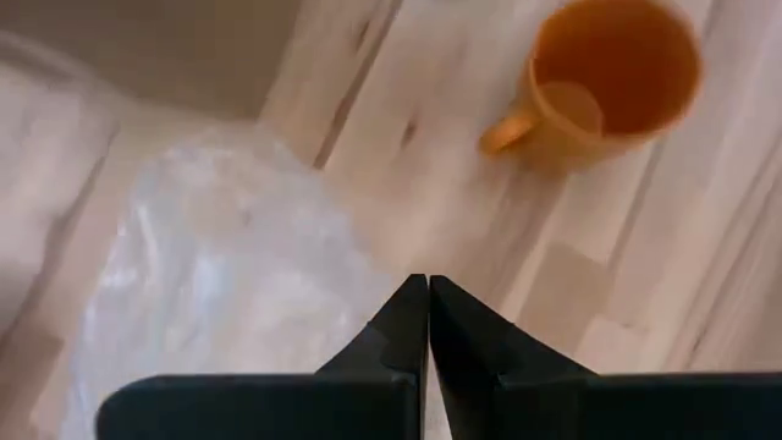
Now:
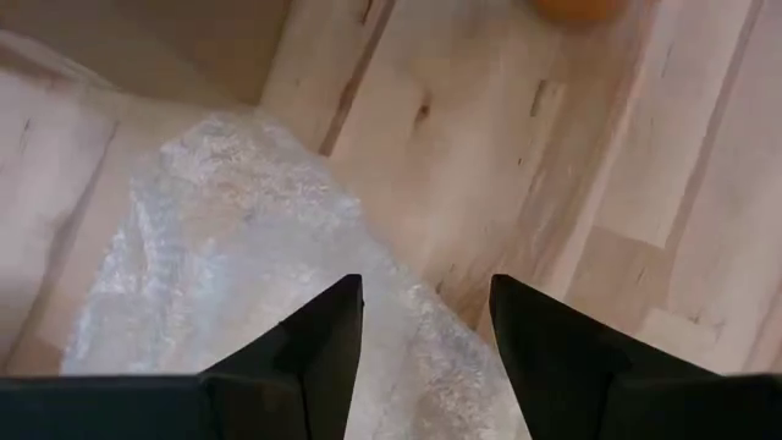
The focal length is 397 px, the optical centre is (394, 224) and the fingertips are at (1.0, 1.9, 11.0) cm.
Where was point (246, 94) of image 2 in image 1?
[247, 109]
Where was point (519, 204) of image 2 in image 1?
[488, 224]
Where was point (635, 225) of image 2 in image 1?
[584, 244]
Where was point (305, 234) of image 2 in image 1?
[297, 239]
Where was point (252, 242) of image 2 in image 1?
[249, 243]
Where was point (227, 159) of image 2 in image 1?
[228, 168]
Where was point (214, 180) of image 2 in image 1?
[215, 186]
